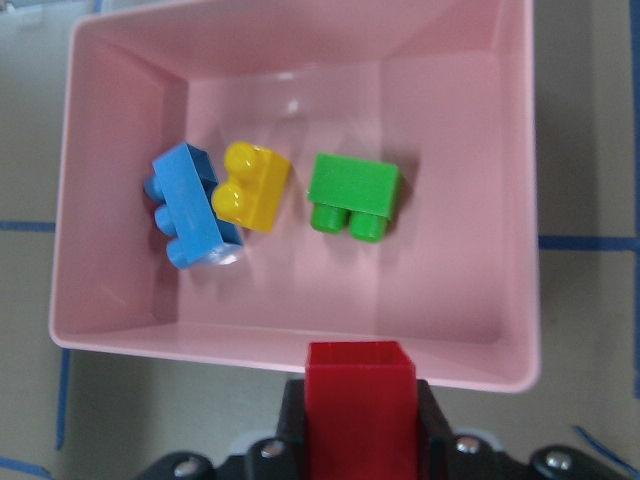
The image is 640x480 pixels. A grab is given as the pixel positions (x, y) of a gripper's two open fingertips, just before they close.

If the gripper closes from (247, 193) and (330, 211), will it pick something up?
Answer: No

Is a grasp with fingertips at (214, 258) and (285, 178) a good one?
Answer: No

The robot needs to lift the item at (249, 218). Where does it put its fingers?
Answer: [[215, 183], [293, 191]]

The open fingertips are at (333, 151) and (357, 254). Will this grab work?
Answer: Yes

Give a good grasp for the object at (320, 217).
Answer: [[336, 250], [381, 153]]

